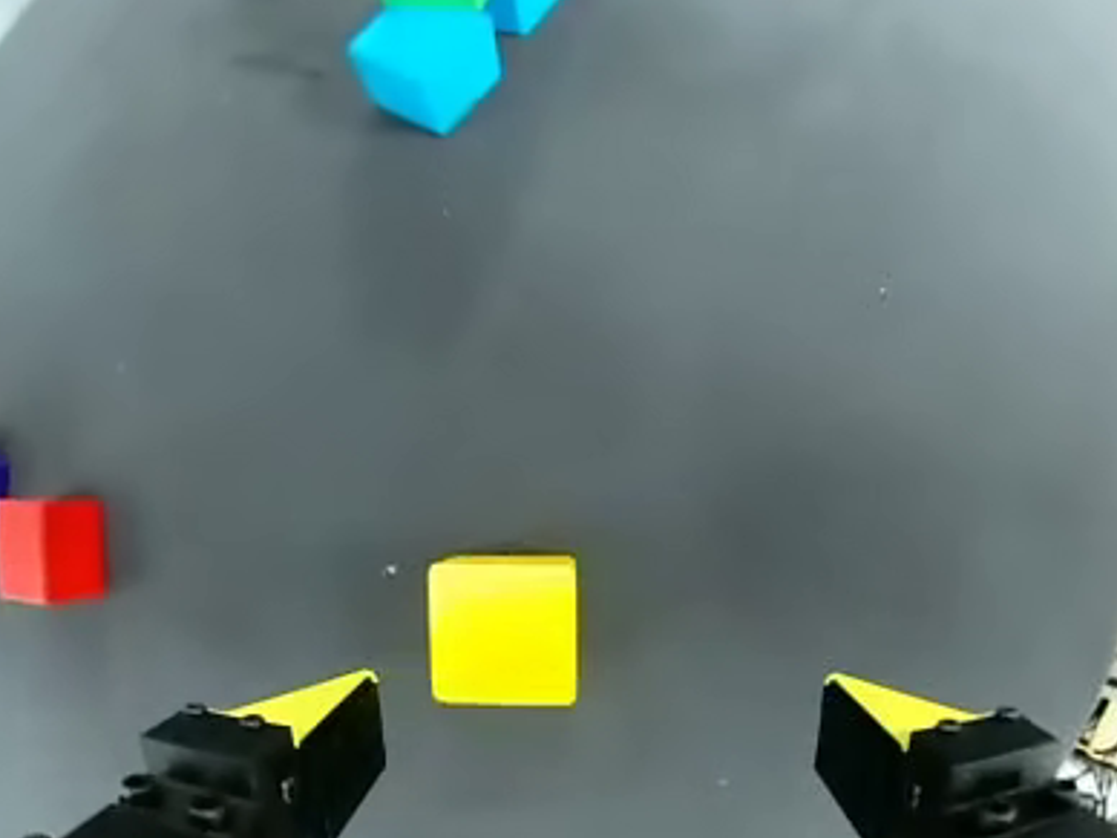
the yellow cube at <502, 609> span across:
1.2 inches
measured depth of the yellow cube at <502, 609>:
4.8 inches
